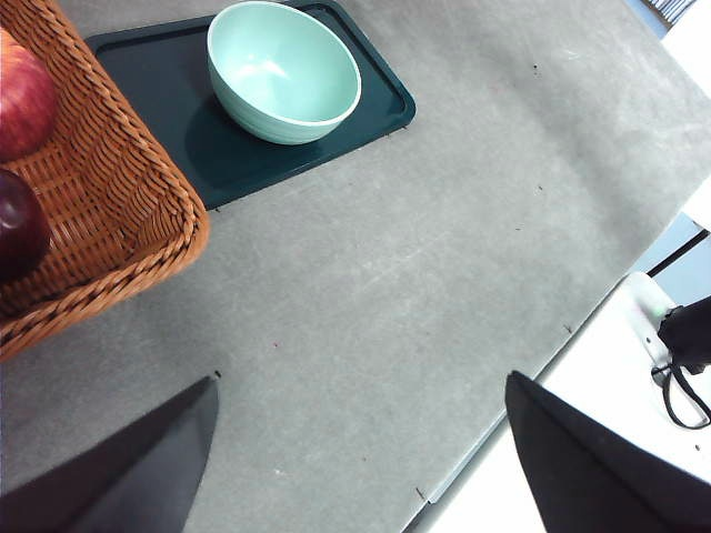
- From the camera's point of view, which way should the gripper move to reach the apple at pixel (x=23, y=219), left or right?
= left
- Suppose the lens faces south horizontally: is the apple more to the east or west of the image centre?
= east
- Would the centre of the photo get closer to the wicker basket at pixel (x=129, y=224) if the wicker basket at pixel (x=129, y=224) were nudged slightly leftward?
= no
